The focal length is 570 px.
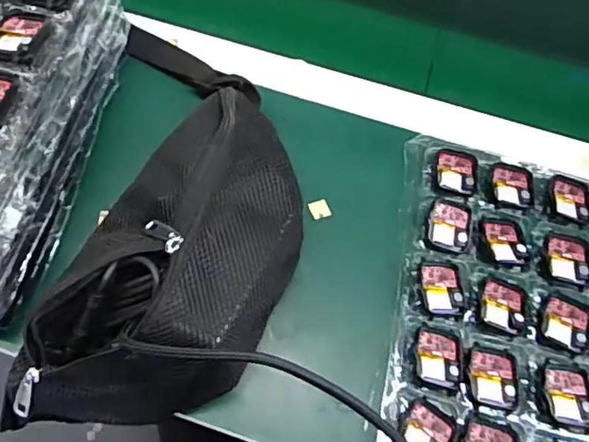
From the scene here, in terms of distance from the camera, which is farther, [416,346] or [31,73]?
[416,346]

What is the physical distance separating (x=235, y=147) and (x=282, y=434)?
0.216 metres

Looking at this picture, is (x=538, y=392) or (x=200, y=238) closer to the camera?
(x=200, y=238)

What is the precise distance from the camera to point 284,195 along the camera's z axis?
42.6 centimetres

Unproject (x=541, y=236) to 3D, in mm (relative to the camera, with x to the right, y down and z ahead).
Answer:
(209, 10, 520)

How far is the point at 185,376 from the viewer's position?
39.0 cm

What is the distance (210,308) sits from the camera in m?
0.372

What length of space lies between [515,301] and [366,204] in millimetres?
140

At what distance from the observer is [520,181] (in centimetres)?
52.7

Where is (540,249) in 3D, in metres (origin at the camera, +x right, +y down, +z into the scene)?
(0.203, 0.021, 0.509)

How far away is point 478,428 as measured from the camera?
17.68 inches

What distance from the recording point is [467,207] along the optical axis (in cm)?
51.1

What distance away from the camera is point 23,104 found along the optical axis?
371 millimetres

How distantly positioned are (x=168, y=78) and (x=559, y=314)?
0.395 meters

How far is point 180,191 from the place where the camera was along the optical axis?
0.387 m

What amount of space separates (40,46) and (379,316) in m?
0.327

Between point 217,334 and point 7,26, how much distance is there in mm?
259

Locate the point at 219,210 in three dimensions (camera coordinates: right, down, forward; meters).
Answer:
(-0.052, -0.008, 0.386)

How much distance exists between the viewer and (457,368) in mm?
458

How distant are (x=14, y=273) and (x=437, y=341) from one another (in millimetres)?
324
